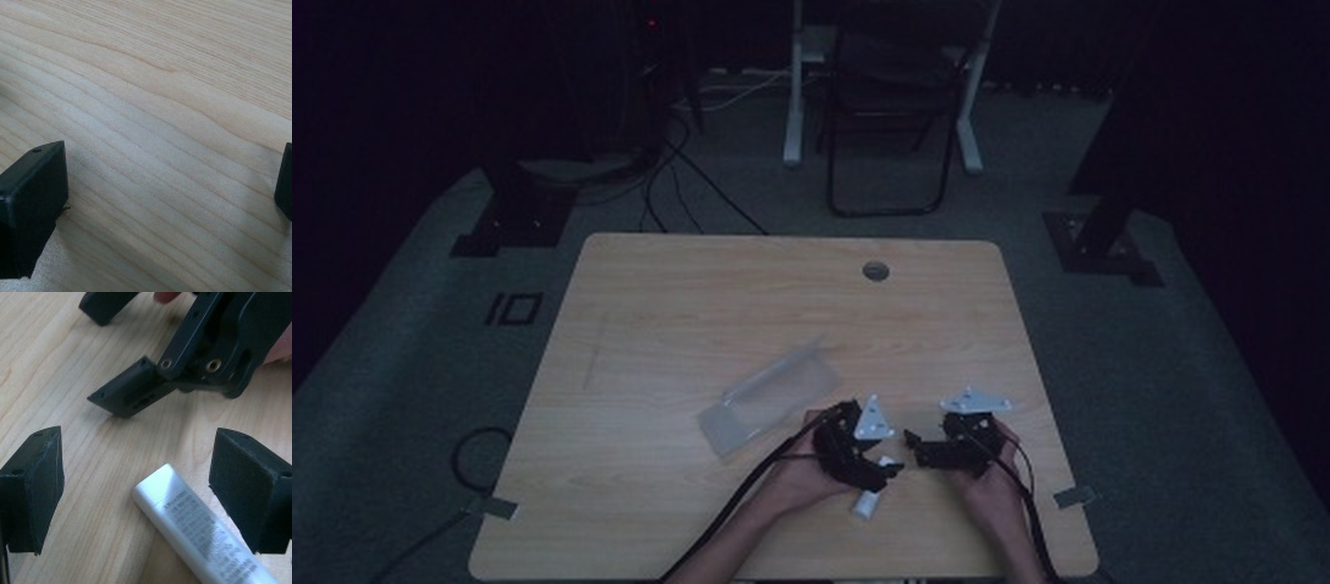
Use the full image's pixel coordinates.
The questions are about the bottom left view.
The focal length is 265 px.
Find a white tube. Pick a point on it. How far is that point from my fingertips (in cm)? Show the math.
Where the fingertips would meet: at (137, 453), depth ≈ 11.2 cm
White tube: at (197, 537), depth ≈ 10.1 cm
Forward = object depth − fingertip depth = 10.1 − 11.2 = -1.1 cm
Right of the fingertips ≈ 2.2 cm
Down from the fingertips ≈ 3.1 cm
Distance = √(forward² + right² + down²) = √((-1.1)² + 2.2² + 3.1²) = 4.0 cm
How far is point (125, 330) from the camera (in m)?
0.19
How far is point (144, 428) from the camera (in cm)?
15.0
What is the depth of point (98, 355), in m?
0.18
